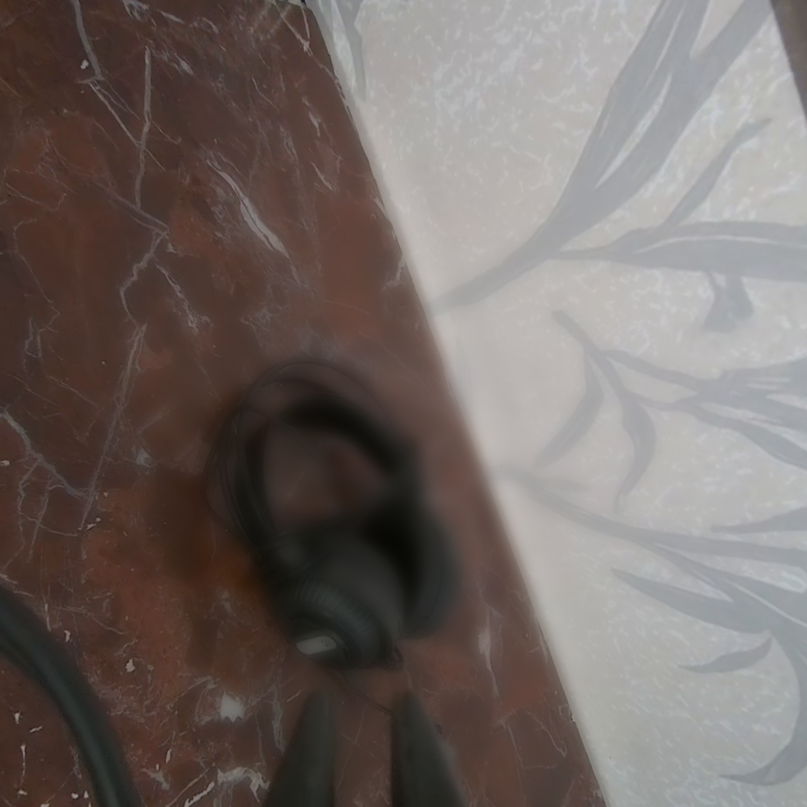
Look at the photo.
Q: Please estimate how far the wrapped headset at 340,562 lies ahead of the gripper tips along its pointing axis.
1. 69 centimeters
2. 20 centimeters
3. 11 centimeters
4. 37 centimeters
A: 2
